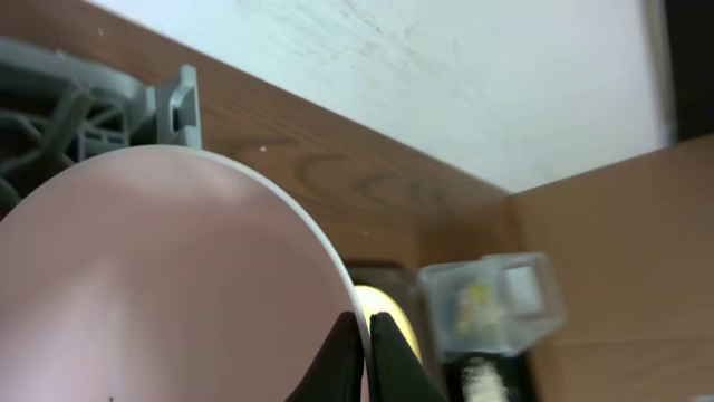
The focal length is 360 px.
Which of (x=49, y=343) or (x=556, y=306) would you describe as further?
(x=556, y=306)

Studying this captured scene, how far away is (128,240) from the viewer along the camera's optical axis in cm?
12.5

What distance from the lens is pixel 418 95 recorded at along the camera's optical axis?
0.501 m

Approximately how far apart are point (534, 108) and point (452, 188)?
222mm

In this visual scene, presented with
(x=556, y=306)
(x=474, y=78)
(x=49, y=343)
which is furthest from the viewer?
(x=556, y=306)

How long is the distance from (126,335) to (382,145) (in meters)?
0.494

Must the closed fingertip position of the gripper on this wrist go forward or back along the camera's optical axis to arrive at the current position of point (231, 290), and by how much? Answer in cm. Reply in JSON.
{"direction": "forward", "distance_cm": 3.5}

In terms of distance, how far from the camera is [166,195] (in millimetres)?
120

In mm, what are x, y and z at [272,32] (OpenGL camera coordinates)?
(-86, 167, -357)

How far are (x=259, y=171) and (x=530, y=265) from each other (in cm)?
58.8

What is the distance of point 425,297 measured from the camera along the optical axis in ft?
1.743

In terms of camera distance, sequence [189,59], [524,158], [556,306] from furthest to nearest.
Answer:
[524,158], [556,306], [189,59]

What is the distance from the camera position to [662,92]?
0.594 m

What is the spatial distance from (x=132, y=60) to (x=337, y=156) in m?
0.254

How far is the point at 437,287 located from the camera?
21.61 inches

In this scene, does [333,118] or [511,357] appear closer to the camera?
[333,118]

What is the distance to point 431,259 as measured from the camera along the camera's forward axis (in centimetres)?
59.6

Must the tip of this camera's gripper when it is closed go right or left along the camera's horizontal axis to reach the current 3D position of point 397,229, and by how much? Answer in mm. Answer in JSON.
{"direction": "right", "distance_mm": 59}

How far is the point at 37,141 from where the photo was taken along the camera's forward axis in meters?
0.236

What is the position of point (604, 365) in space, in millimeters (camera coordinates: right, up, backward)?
(578, -387, -847)

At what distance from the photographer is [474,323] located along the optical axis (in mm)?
588

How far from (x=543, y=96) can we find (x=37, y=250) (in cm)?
61.2

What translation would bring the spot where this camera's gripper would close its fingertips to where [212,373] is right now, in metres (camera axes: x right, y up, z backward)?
(-0.052, -0.028, -0.034)

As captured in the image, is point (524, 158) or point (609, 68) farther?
point (524, 158)

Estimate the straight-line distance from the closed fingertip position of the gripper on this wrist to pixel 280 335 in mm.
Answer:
41

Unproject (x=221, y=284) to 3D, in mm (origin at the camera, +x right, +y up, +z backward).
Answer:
(-50, -30, -131)

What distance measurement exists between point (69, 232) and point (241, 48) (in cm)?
30.6
